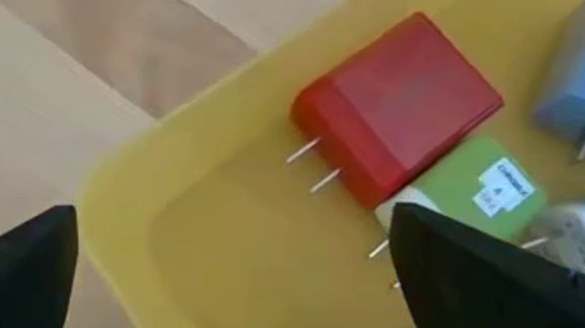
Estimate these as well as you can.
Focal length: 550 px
What's the camera depth reading for pixel (579, 160)?
=> Roughly 21.4cm.
distance camera pixel (408, 4)
=> Roughly 23.5cm.
What is the distance between the camera and pixel (257, 179)?
=> Roughly 21.0cm.
Tell me the distance from the viewpoint to pixel (417, 179).
=> Roughly 18.8cm.
I want to know how far pixel (24, 123) is from the camera.
=> Roughly 20.0cm.
